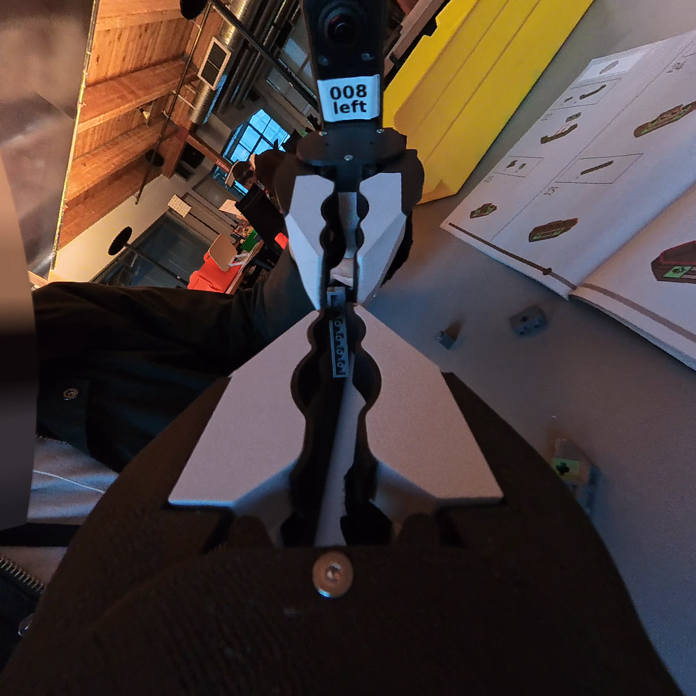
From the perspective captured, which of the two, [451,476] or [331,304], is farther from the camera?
[331,304]

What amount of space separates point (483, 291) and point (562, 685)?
22.2 cm

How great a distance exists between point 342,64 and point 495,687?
26.2 cm

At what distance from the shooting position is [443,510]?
0.211ft

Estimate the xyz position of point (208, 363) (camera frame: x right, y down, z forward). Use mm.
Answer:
(-171, 17, 405)

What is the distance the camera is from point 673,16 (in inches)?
9.41

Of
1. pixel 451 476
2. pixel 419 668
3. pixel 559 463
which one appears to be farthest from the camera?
pixel 559 463

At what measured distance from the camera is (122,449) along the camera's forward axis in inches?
12.16

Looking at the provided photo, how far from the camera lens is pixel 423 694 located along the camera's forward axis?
1.62 inches

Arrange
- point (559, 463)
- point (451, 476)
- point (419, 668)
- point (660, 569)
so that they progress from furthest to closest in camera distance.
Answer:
1. point (559, 463)
2. point (660, 569)
3. point (451, 476)
4. point (419, 668)

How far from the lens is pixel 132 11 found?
3558 millimetres

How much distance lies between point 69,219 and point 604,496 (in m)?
6.61

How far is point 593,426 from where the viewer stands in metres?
0.14

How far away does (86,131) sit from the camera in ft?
14.28

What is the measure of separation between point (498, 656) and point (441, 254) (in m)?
0.30

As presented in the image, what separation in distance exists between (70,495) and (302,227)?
0.29 m

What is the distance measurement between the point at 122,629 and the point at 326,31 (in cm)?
25.2

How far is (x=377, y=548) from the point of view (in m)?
0.06

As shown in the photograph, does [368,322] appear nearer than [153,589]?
No

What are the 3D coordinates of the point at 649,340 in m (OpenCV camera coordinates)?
(0.123, -0.004, 0.141)

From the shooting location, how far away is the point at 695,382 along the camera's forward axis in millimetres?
123

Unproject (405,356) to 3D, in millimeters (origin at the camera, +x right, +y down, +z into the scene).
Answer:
(17, 2, 103)

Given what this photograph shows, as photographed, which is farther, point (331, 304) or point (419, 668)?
point (331, 304)
